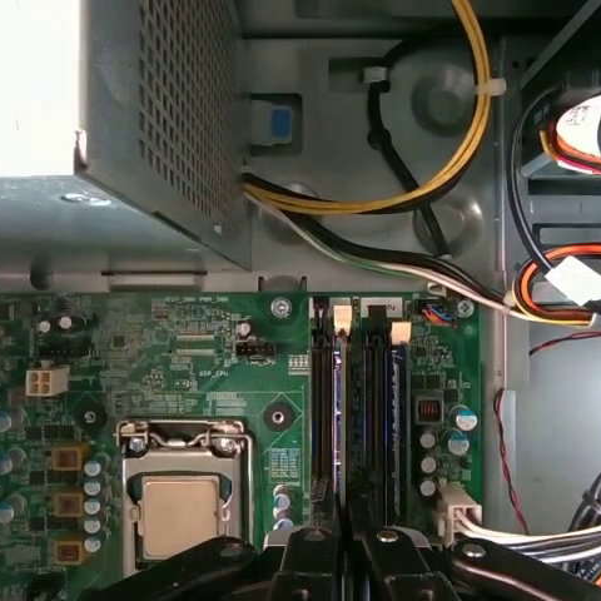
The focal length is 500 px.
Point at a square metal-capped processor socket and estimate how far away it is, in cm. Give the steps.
Pixel: (180, 513)
Endpoints: (140, 517), (218, 517)
Span in pixels = 218 - 140 = 78 px
Real span: about 3.0 cm
Distance from the camera = focal length * real span / span in pixels = 500 * 3.0 / 78 = 19.2 cm
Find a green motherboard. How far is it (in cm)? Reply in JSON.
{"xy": [200, 363], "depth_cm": 19.8}
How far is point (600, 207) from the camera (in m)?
0.20
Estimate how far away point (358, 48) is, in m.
0.21
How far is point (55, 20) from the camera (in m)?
0.06
